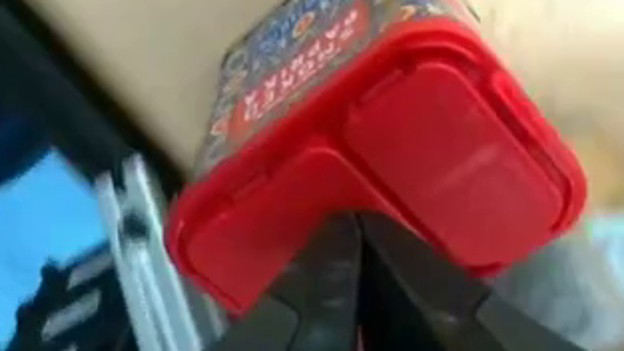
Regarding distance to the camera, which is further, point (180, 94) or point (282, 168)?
point (180, 94)

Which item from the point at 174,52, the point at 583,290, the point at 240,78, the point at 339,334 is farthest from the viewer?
the point at 174,52

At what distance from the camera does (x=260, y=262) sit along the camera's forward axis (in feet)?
0.353

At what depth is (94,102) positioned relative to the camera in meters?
0.189

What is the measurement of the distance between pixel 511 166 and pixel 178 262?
0.055m

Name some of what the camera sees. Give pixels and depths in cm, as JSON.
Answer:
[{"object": "red box", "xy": [355, 116], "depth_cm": 9.4}]

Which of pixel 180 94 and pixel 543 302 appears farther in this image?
pixel 180 94

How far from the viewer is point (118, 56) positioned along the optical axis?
0.183 m

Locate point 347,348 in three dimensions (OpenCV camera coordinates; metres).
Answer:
(0.003, 0.016, 0.064)

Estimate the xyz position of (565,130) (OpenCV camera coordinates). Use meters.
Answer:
(0.073, -0.013, 0.188)

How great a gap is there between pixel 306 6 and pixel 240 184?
2.49 inches

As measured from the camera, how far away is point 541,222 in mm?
103

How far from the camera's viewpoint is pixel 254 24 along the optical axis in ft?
0.578

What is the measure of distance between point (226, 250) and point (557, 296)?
0.062m

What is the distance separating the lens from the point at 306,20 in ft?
0.457

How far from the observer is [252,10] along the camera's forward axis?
0.571 feet

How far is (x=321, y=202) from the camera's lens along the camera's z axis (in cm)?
10.1
